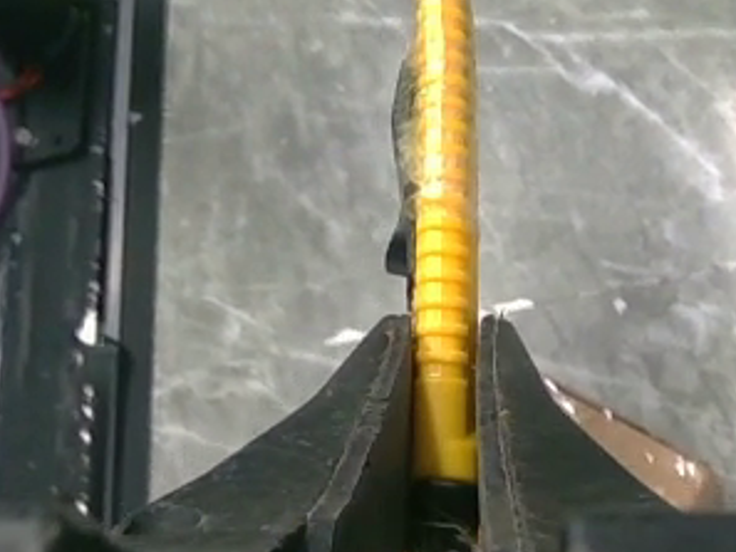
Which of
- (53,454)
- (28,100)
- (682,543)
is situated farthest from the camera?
(28,100)

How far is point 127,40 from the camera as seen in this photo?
2.098 ft

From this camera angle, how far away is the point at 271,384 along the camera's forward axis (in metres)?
0.51

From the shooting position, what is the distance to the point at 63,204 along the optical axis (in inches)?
23.94

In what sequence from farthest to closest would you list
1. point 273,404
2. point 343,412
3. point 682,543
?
point 273,404 > point 343,412 > point 682,543

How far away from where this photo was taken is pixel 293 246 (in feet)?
1.76

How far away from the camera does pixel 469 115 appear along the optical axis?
151 millimetres

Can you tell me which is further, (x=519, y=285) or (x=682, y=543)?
(x=519, y=285)

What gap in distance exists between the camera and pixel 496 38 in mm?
526

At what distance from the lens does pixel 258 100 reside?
0.58 m

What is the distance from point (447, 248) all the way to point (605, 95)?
373mm

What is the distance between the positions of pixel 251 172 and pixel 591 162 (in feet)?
0.64

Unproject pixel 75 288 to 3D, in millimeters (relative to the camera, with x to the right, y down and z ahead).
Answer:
(-167, 6, 584)

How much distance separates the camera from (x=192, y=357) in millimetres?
539

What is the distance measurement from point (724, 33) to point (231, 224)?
0.937 ft

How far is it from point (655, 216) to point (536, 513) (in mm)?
403

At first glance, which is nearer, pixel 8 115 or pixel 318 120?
pixel 318 120

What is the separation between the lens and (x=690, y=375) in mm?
429

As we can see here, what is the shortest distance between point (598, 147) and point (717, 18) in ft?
0.30

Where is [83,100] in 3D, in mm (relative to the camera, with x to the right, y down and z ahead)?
(-175, -110, 619)

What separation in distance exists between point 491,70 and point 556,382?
6.93 inches

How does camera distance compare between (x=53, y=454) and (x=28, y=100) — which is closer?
(x=53, y=454)

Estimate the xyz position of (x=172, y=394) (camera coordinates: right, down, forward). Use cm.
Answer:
(-10.2, 6.2, 53.7)
